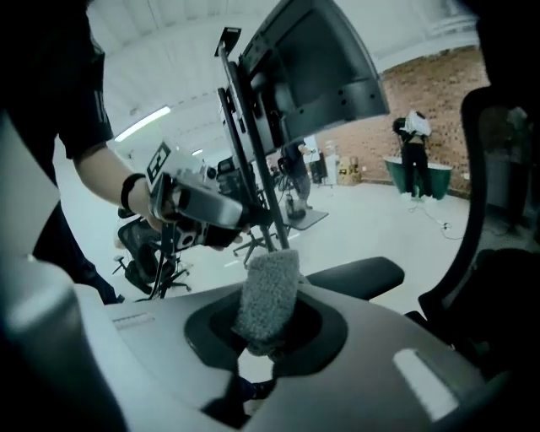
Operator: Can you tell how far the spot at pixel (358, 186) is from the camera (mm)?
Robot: 2906 mm.
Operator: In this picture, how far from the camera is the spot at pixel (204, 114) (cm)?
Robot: 280.9 cm.
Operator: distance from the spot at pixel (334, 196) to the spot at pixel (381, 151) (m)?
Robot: 1.610 m.
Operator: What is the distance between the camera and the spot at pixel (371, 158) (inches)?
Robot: 100.1 in.
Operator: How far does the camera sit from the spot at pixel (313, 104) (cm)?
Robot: 32.2 cm.
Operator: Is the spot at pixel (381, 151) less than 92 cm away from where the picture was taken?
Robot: No.
